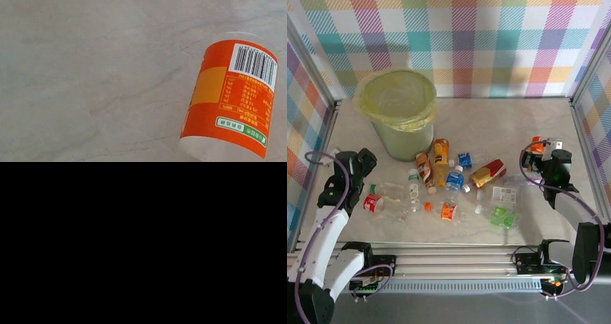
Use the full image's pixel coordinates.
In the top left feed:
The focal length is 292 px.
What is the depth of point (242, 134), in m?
0.173
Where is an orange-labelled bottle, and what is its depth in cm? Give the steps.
Location: (230, 109)
Edges: (181, 137), (265, 150)
Apparent size = sqrt((265 - 181)^2 + (150 - 137)^2) = 85 px
Real size: about 5.3 cm
Distance = focal length * real size / apparent size = 292 * 5.3 / 85 = 18.2 cm
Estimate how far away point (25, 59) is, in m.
0.318
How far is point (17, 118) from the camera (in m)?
0.271
